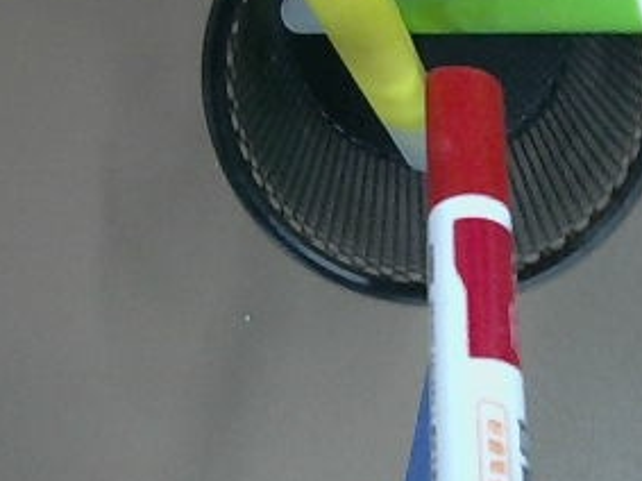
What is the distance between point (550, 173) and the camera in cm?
24.3

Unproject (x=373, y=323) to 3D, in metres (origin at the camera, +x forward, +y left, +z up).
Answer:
(0.321, -0.016, -0.025)

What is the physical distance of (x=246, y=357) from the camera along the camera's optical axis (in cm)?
32.7

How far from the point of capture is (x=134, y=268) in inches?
12.59

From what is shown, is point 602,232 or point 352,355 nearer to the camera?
point 602,232

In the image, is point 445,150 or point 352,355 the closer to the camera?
point 445,150

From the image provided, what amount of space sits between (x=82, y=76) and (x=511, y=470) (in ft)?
0.659

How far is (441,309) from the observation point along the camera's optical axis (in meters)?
0.156

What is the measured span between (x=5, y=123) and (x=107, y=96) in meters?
0.031

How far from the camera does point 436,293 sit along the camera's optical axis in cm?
15.8

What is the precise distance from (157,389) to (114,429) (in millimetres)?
21

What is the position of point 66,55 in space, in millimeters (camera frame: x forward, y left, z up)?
(300, 70, 51)

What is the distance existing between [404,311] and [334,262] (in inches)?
4.25

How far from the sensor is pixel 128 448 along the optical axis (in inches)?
13.40

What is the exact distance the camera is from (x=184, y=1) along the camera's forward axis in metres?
0.293

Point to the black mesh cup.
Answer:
(257, 187)

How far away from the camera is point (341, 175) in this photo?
26.3 cm

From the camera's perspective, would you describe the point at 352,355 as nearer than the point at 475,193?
No
